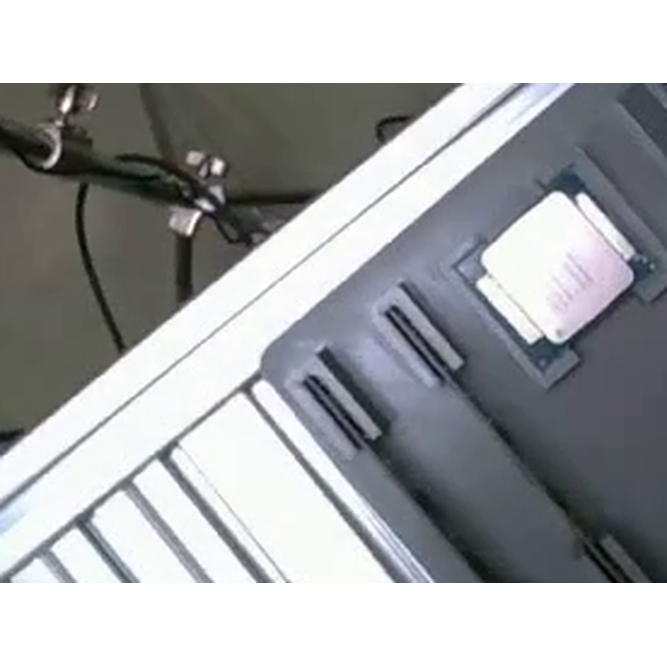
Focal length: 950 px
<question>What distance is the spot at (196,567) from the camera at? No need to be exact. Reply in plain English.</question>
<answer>The distance between the lens and the spot at (196,567) is 361 millimeters.</answer>
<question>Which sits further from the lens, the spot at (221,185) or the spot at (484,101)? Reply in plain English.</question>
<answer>Comparing the spot at (484,101) with the spot at (221,185), the object at greater depth is the spot at (221,185).</answer>
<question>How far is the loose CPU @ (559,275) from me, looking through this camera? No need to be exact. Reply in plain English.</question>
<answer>The camera is separated from the loose CPU @ (559,275) by 316 millimeters.</answer>
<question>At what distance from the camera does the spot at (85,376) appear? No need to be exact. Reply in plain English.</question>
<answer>The spot at (85,376) is at a depth of 1225 millimeters.</answer>
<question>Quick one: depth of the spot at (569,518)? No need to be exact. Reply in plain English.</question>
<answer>The distance between the lens and the spot at (569,518) is 317 millimeters.</answer>
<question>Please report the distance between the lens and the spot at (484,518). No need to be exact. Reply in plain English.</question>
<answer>Measured from the camera, the spot at (484,518) is 334 millimeters away.</answer>
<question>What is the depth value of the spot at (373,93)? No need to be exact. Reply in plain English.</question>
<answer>The spot at (373,93) has a depth from the camera of 1172 millimeters.</answer>
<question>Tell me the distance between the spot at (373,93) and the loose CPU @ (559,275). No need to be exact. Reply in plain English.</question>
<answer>Between the spot at (373,93) and the loose CPU @ (559,275), the distance is 900 millimeters.</answer>
